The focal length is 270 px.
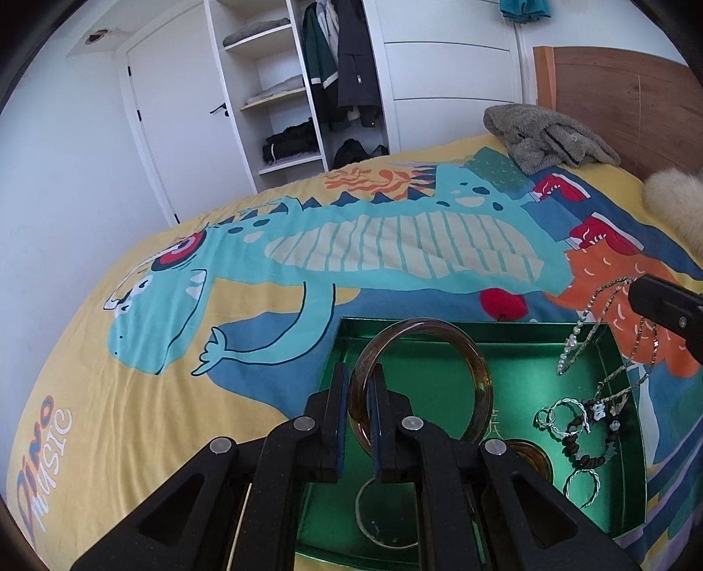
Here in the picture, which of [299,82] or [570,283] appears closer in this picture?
[570,283]

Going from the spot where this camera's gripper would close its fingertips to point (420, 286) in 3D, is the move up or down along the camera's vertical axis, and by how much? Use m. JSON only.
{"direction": "up", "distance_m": 0.051}

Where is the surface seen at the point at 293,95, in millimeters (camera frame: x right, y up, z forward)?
(-335, 1067, 1097)

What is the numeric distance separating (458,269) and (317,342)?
197 mm

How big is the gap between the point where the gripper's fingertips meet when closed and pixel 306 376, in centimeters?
15.0

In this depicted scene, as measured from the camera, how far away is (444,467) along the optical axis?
5.9cm

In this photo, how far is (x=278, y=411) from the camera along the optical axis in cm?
23.7

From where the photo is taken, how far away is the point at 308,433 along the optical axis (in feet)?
0.243

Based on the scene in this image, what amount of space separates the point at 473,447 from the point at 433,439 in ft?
0.047

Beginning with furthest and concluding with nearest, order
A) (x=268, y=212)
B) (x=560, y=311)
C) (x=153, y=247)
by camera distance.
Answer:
(x=153, y=247) > (x=268, y=212) > (x=560, y=311)

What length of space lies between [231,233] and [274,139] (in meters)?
0.993

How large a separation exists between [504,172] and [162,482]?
853 millimetres

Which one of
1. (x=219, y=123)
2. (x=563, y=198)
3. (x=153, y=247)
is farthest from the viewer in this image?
(x=219, y=123)

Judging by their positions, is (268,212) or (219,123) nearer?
(268,212)

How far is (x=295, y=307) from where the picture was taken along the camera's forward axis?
34.7cm

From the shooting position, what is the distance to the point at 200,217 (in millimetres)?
830

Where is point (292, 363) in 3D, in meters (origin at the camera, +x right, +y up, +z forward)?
(-0.070, -0.069, 0.280)

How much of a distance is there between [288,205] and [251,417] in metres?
0.551

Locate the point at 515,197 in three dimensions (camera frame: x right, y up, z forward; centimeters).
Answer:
(33.3, 21.6, 47.4)

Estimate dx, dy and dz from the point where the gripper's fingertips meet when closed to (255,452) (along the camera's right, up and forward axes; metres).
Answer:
(-0.032, -0.013, -0.061)

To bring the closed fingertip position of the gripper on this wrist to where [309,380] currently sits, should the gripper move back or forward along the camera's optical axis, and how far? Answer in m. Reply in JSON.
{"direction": "forward", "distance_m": 0.130}

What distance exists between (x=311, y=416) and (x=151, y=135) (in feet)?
8.044

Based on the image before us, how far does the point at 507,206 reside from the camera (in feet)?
1.510

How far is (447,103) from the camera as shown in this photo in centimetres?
97.1

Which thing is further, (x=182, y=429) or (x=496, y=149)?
(x=496, y=149)

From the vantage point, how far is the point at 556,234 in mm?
356

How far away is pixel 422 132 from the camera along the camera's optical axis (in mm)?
1078
